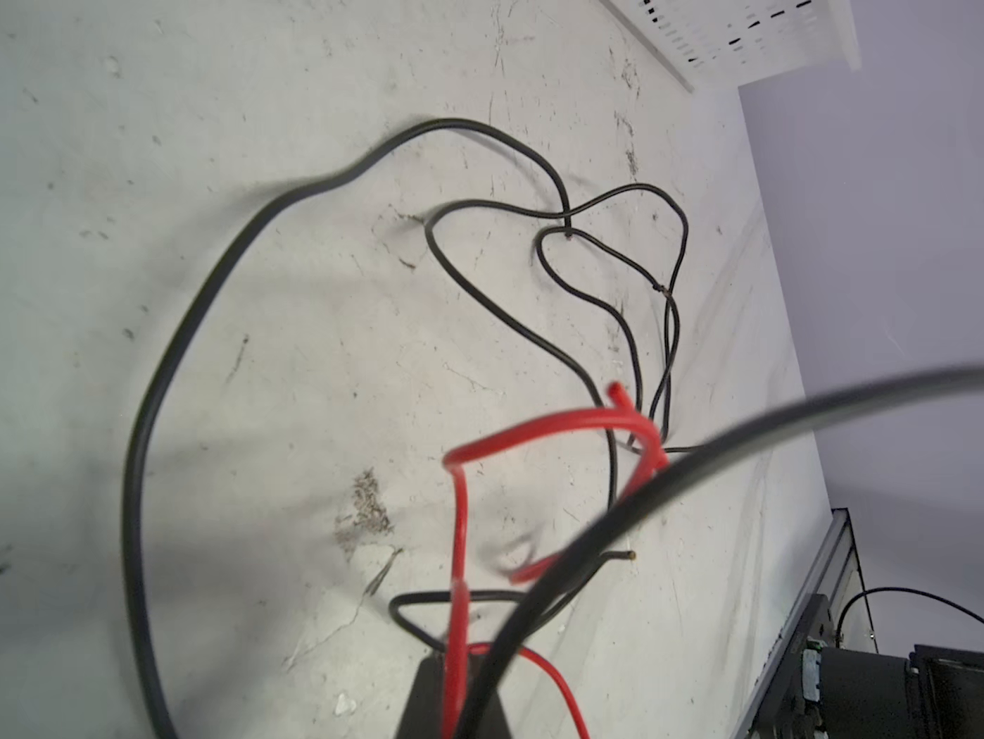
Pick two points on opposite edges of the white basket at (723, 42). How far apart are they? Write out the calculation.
True size ≈ 13.9 cm
Opposite edges: (646, 44), (857, 44)
Apparent size = 857 − 646 = 211 px
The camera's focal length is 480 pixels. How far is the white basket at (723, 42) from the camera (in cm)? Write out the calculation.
Depth = focal length × true size ÷ apparent size = 480 × 13.9 ÷ 211 = 31.6 cm
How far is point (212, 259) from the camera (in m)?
0.117
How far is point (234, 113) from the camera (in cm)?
12.7
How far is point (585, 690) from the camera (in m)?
0.190
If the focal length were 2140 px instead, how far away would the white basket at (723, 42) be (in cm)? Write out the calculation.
Depth = focal length × true size ÷ apparent size = 2140 × 13.9 ÷ 211 = 141.0 cm
